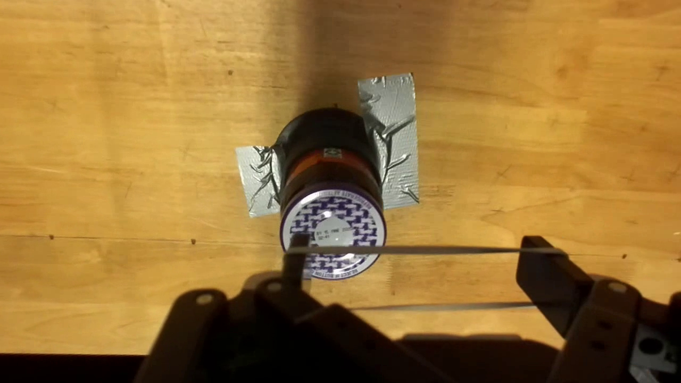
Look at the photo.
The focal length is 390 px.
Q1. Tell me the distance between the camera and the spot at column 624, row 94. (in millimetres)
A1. around 353 millimeters

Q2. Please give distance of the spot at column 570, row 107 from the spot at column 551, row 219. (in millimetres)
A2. around 114 millimeters

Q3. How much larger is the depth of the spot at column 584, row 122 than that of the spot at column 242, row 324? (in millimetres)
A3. around 250 millimeters

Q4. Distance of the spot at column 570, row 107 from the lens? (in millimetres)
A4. around 355 millimeters

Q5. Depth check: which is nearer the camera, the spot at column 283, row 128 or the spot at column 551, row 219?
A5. the spot at column 283, row 128

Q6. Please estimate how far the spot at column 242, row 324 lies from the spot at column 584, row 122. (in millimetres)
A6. around 370 millimeters

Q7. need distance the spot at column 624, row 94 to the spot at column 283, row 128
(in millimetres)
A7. around 309 millimeters

